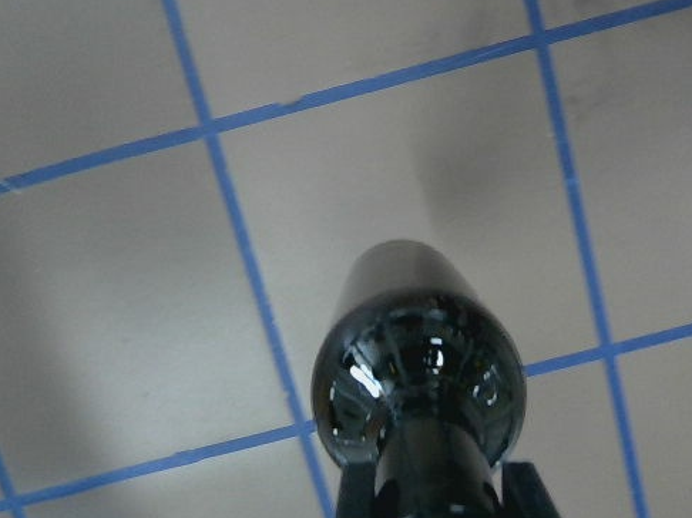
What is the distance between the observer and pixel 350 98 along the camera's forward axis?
47.5 centimetres

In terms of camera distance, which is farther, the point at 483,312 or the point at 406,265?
the point at 406,265

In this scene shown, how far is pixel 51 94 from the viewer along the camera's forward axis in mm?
485

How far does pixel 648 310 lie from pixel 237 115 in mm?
340

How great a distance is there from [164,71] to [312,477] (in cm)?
32.8

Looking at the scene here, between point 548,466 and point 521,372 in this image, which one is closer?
point 521,372

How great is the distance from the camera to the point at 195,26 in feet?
1.546

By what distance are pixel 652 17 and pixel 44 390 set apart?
1.740 feet

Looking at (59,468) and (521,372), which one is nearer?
(521,372)

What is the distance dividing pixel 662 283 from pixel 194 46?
38.6 centimetres

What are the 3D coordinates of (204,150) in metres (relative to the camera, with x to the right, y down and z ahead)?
(-0.102, -0.079, 0.487)

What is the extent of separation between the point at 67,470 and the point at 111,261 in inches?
6.95

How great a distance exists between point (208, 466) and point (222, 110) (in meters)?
0.277

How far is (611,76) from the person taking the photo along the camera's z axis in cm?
46.3

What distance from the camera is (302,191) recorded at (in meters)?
0.489

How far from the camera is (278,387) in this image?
20.42 inches

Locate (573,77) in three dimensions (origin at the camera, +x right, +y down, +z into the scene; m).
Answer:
(0.162, -0.130, 0.464)

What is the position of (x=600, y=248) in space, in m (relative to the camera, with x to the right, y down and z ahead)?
(0.190, -0.008, 0.486)

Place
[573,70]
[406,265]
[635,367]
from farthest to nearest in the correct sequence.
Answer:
[635,367] > [573,70] > [406,265]

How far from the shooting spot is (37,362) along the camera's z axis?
524 millimetres

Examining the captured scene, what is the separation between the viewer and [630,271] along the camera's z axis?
0.488 meters

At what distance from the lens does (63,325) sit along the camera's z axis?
1.699 ft

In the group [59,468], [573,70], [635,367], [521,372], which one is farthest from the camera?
[59,468]
